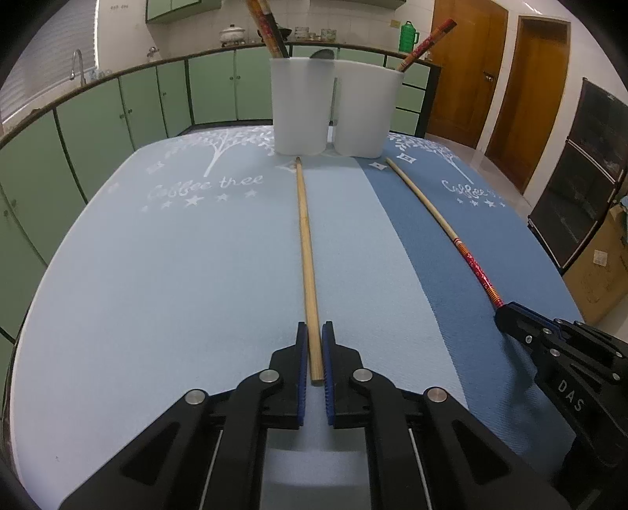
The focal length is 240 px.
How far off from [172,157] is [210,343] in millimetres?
281

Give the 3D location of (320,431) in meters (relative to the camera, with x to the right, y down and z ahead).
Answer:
(0.003, 0.078, 0.095)

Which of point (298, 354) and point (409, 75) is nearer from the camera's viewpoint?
point (298, 354)

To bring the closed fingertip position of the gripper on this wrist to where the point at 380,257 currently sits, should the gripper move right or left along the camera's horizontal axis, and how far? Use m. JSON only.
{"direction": "right", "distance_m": 0.048}

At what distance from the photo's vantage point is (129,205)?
197mm

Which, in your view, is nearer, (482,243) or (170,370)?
(170,370)

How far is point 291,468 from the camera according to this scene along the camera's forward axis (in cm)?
8.1

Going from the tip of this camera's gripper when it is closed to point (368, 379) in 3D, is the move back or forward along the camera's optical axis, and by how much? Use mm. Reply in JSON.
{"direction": "back", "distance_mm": 58}

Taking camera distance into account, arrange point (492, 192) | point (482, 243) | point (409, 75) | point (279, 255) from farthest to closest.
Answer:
point (409, 75) > point (492, 192) > point (482, 243) > point (279, 255)

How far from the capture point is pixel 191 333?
12.2cm

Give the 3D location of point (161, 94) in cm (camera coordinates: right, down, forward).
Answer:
(-116.0, -130.7, 119.4)

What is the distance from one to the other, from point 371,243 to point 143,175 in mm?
289

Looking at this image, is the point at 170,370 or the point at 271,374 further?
the point at 170,370

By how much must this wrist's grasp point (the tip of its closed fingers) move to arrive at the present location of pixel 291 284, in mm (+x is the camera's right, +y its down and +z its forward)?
(-14, -24, 18)

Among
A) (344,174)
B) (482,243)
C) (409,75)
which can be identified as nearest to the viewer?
(482,243)

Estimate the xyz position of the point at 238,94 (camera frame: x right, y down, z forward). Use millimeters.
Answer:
(-646, -1470, 1598)

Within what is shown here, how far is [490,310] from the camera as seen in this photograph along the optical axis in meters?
0.142

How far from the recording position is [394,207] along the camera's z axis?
0.692 feet

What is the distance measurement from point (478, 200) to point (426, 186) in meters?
0.079

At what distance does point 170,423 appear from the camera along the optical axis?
0.159 ft

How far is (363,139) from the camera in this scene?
260 millimetres

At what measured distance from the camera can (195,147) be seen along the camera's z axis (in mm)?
286

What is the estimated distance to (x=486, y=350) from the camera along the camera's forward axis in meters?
0.122

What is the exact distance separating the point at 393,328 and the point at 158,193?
0.254m

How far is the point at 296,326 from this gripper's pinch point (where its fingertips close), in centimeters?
1.0

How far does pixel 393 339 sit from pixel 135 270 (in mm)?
186

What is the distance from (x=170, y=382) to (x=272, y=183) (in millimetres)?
191
